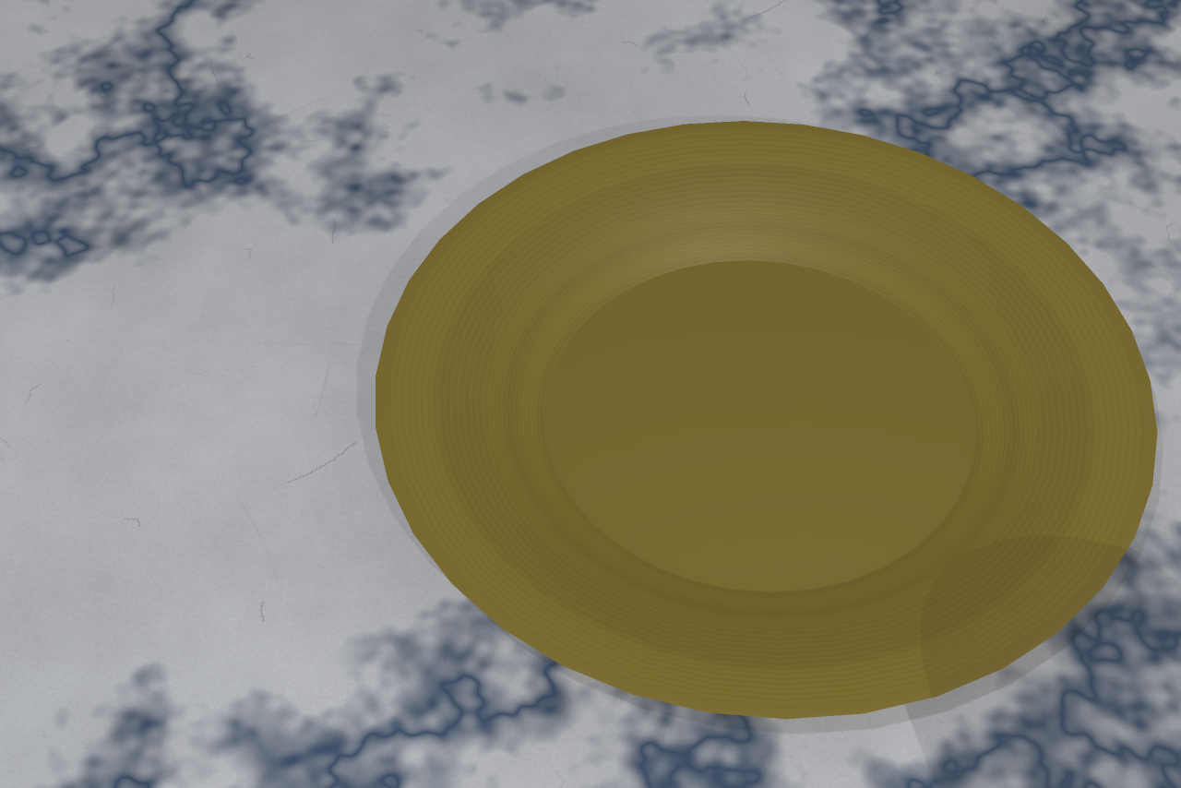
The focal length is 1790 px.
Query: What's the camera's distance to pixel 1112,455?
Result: 39.5 centimeters, roughly.
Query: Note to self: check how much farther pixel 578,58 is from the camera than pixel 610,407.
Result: Something like 8.9 centimeters.
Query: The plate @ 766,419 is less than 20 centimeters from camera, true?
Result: no
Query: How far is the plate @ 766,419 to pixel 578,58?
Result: Somewhere around 14.3 centimeters.
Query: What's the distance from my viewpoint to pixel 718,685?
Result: 35.7 centimeters.
